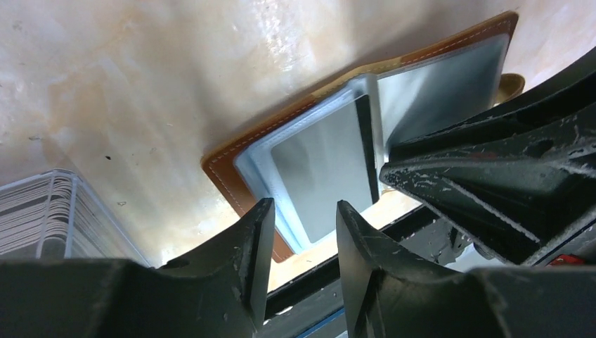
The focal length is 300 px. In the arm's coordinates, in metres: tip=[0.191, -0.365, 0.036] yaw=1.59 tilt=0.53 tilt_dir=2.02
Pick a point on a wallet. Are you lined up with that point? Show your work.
Wallet: at (305, 160)
Spot straight below the gripper: (290, 192)
Error right in the image ~ 0.008 m
Error up in the image ~ 0.018 m
Image right, in the arm's axes = (cos(yaw), sin(yaw)) = (cos(1.59), sin(1.59)) = (-0.019, 1.000)
Image up, in the arm's axes = (-sin(yaw), cos(yaw)) = (-1.000, -0.019)
Move = error right * image right + error up * image up = 0.008 * (-0.019, 1.000) + 0.018 * (-1.000, -0.019) = (-0.018, 0.008) m
Target = tip + move = (0.191, -0.365) + (-0.018, 0.008) = (0.173, -0.357) m
Distance to move = sqrt((-0.018)**2 + 0.008**2) = 0.01970 m
Lined up (within 0.02 m)? 0.01970 < 0.02, so yes
